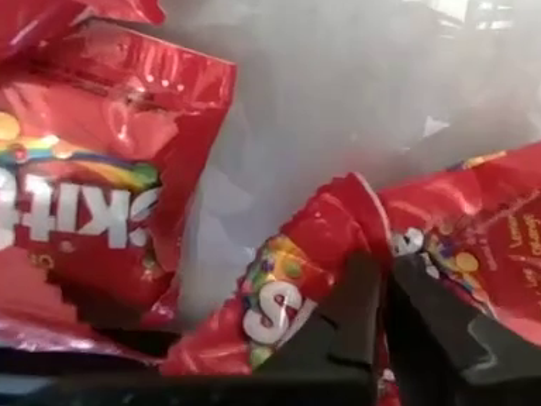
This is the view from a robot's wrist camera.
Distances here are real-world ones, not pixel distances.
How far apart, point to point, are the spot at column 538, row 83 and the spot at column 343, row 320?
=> 7.1 cm
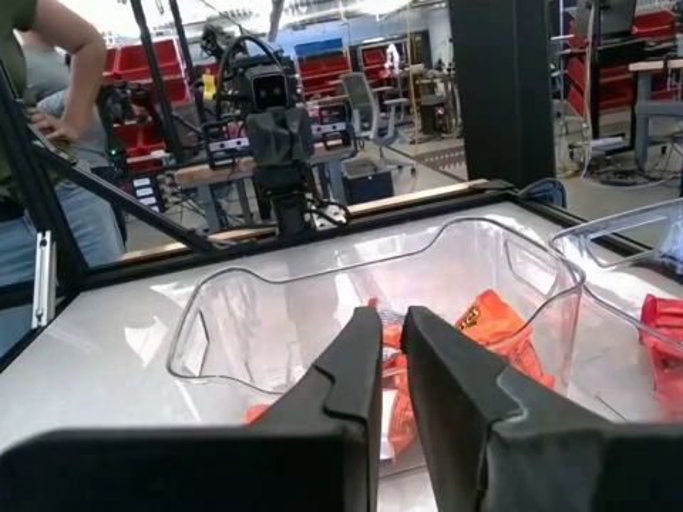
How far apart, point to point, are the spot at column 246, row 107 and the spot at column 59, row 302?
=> 39.3 cm
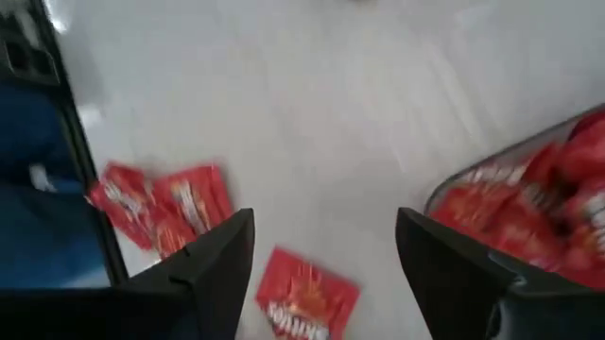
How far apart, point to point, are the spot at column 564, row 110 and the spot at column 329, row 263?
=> 21.9 cm
